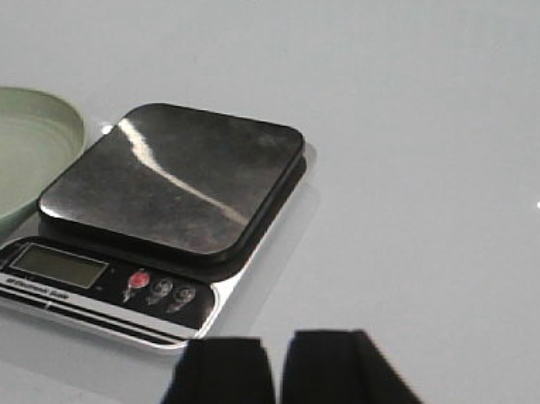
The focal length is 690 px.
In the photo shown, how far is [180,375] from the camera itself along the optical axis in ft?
0.35

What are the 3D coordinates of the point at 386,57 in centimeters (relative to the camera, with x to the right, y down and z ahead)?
(11.1, -13.8, 66.5)

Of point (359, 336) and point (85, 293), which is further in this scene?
point (85, 293)

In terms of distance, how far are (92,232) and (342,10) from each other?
45.4 cm

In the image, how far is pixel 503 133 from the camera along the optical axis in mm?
554

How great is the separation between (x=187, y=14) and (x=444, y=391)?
53.0 cm

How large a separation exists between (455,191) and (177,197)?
0.20 meters

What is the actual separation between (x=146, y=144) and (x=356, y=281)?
17.2 cm

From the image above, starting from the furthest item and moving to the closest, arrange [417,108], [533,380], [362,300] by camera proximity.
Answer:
[417,108], [362,300], [533,380]

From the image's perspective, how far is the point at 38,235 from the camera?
42.6cm

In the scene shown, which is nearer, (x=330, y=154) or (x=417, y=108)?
(x=330, y=154)

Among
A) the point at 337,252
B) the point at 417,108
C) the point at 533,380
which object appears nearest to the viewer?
the point at 533,380

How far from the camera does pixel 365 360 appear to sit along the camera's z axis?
0.11 m

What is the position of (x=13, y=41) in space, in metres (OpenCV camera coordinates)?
(-0.263, -0.164, 0.711)

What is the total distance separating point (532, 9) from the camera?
74.5 cm

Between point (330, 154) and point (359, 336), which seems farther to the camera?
point (330, 154)

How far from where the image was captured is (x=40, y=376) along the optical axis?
14.69 inches

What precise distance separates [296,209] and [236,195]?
6.6cm

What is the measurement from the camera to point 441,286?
1.378 feet

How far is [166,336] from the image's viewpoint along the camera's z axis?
0.36 m

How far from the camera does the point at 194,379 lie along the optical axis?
105 mm

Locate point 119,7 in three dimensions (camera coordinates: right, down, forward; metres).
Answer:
(-0.169, -0.218, 0.777)

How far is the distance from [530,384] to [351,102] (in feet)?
0.99
